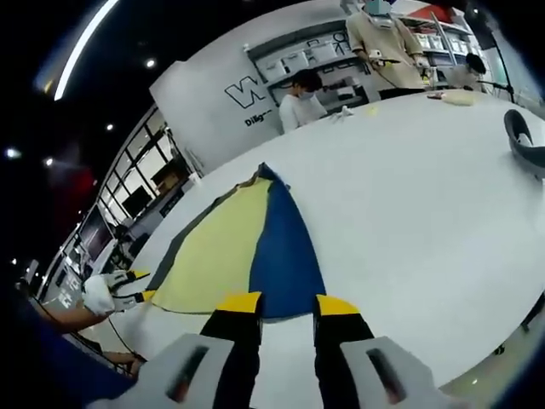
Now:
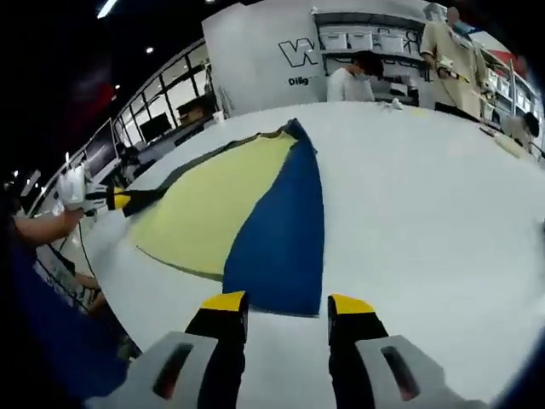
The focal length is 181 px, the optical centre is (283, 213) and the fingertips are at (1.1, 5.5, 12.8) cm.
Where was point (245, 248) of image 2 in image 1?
[259, 283]
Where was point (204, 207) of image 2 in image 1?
[213, 262]
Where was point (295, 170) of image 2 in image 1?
[278, 210]
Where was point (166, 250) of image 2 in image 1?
[190, 303]
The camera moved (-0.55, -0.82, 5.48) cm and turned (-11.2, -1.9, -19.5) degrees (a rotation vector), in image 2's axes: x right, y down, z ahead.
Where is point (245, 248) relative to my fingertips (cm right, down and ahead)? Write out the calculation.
Match in image 1: (259, 283)
Lens distortion: too large to triangulate
Estimated depth ≈ 17.1 cm
Right of the camera = (x − centre x) × depth ÷ focal length = (245 − 283) × 17.1 ÷ 181 = -3.6 cm
Down from the camera = (y − centre y) × depth ÷ focal length = (248 − 213) × 17.1 ÷ 181 = 3.3 cm
From the fingertips = (right, down, depth) − fingertips = (-3.6, 3.3, 17.1) − (1.1, 5.5, 12.8) = (-4.7, -2.2, 4.3) cm
Would the fingertips close on that exact spot? no
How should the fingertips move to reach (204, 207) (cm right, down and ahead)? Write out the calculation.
Match in image 1: (213, 262)
Lens distortion: too large to triangulate
Estimated depth ≈ 27.5 cm
Right of the camera ≈ -12.8 cm
Down from the camera ≈ -1.0 cm
From the fingertips = (right, down, depth) − fingertips = (-12.8, -1.0, 27.5) − (1.1, 5.5, 12.8) = (-13.9, -6.5, 14.7) cm
Would the fingertips close on that exact spot? no
